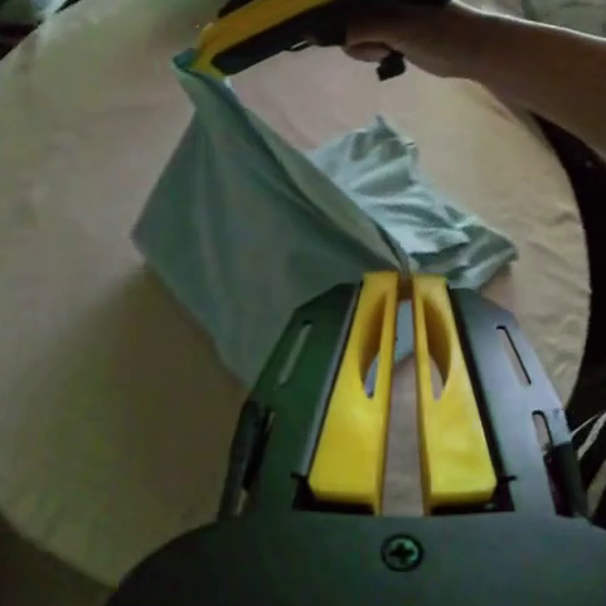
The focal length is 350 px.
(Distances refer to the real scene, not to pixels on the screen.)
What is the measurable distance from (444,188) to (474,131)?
18.2 centimetres

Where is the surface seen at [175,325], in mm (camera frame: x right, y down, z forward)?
(-131, 23, 360)

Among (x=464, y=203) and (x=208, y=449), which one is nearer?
(x=208, y=449)

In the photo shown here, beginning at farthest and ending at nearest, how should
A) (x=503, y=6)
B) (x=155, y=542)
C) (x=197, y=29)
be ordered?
(x=503, y=6), (x=197, y=29), (x=155, y=542)

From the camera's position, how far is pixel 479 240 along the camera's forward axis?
43.0cm

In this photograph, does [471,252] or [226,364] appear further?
[471,252]

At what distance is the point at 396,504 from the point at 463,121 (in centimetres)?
61.8

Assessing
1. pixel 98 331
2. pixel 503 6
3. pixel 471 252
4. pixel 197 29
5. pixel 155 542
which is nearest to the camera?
pixel 155 542

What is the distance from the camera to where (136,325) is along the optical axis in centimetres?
35.4

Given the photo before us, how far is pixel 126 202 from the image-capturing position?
39.8 cm

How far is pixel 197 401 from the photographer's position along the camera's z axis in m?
0.338

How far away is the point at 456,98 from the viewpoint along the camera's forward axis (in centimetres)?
56.6

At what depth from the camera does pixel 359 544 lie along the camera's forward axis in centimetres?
4.9

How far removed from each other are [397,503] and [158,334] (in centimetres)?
29.7

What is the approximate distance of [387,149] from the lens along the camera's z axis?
0.466 metres

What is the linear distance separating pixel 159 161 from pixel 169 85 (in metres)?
0.151

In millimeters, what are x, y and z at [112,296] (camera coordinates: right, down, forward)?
(-204, -4, 360)

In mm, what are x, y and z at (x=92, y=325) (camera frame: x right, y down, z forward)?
(-222, 25, 347)

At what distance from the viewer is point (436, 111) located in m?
0.540

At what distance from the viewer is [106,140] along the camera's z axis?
1.379ft

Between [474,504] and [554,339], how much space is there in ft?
1.626

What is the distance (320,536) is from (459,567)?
0.89 inches

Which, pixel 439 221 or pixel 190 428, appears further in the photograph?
pixel 439 221
